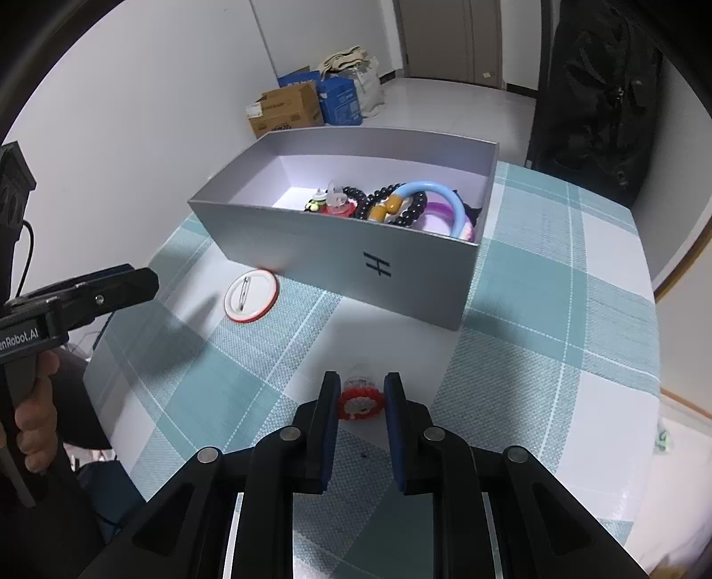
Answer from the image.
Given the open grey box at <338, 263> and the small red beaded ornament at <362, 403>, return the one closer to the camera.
the small red beaded ornament
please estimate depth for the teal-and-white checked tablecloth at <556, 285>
about 140 mm
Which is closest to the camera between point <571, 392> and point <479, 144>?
point <571, 392>
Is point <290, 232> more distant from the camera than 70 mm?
yep
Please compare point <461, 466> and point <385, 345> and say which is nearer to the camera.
point <461, 466>
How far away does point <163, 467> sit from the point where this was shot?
about 118 mm
